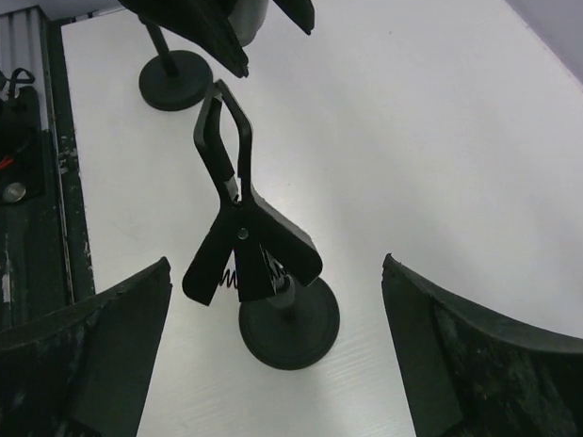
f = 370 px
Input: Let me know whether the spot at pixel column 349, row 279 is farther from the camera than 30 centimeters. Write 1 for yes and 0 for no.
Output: 1
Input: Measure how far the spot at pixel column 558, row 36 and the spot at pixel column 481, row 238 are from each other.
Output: I get 35.4 centimeters.
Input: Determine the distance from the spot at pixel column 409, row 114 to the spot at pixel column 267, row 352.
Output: About 36.8 centimeters.
